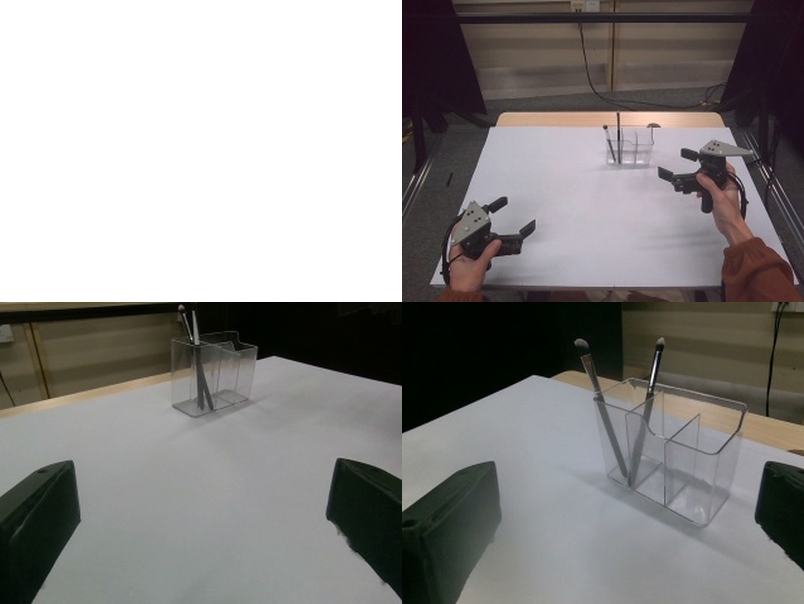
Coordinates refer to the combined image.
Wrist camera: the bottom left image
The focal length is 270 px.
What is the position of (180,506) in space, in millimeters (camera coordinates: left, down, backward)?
(19, 48, -246)

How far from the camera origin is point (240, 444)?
13.50 inches

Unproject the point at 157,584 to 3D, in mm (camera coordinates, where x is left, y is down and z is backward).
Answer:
(29, 89, -181)

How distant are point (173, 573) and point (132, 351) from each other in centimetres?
168.6

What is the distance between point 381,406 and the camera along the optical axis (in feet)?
1.558

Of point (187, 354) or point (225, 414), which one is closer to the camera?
point (187, 354)

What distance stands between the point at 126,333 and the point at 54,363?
1.502ft

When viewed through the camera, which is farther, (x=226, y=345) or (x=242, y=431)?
(x=226, y=345)

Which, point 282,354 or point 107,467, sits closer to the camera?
point 107,467

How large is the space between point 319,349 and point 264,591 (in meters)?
1.162

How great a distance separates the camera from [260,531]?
0.228 metres

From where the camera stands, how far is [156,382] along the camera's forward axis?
1.926 feet

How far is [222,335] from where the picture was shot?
1.444ft

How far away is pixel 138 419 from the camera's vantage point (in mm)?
386

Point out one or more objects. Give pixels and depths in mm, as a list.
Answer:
- holder (220,374): 393 mm

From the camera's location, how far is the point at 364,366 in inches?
40.03

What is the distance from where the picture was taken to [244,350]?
404mm

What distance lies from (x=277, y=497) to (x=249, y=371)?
0.238 m
